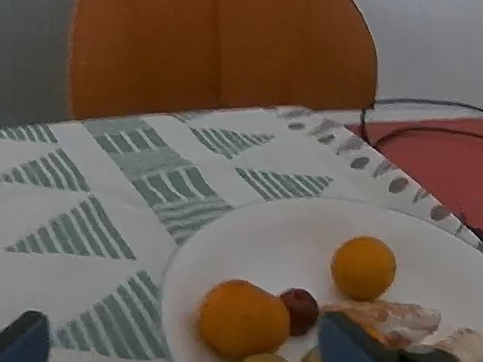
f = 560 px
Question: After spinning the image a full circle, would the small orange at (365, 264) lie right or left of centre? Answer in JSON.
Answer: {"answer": "right"}

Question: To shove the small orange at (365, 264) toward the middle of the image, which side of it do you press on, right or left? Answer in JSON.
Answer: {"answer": "right"}

